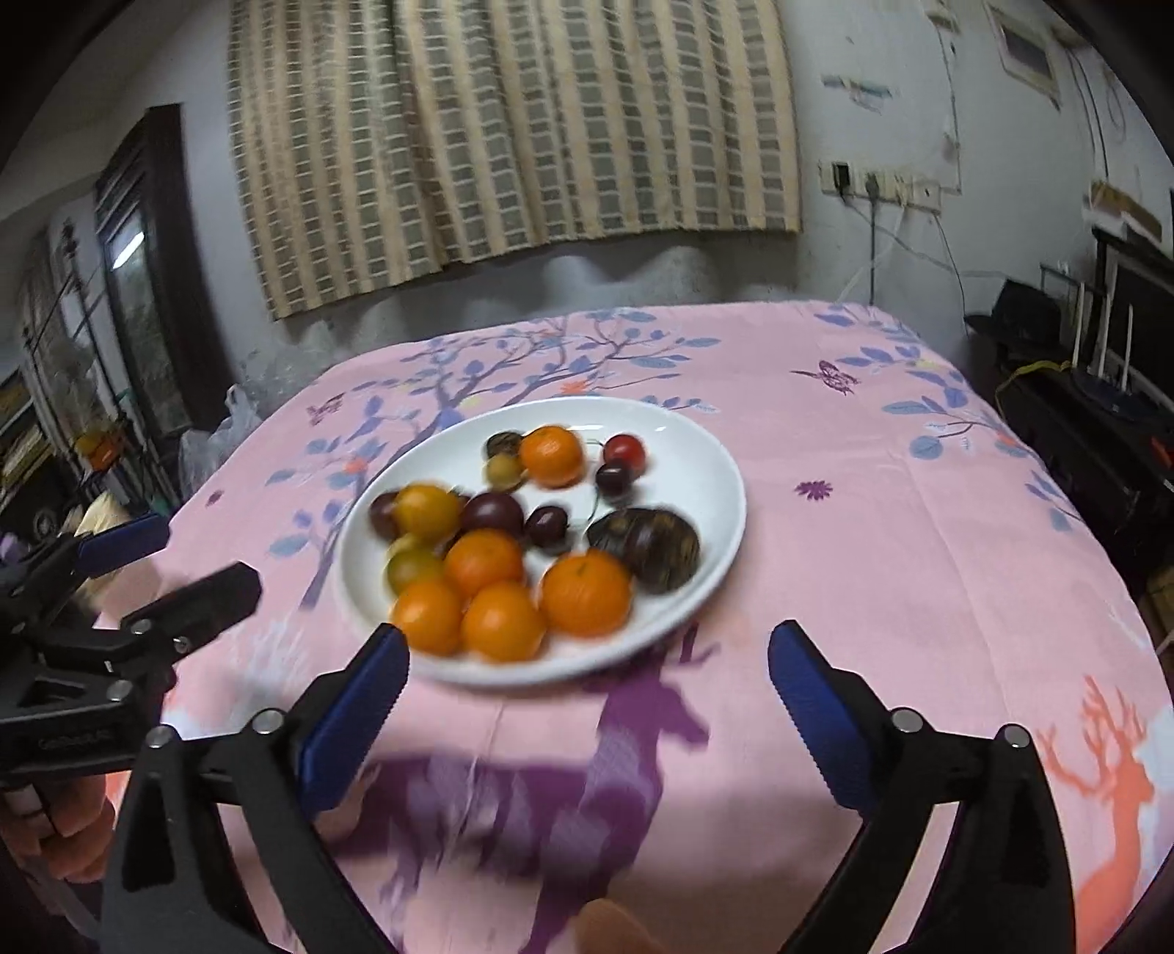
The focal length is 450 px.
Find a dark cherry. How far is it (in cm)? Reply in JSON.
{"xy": [548, 525], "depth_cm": 25.2}
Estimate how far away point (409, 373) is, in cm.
55.3
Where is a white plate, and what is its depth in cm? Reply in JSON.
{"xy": [695, 478], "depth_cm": 28.7}
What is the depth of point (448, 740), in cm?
18.3
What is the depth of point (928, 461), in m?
0.266
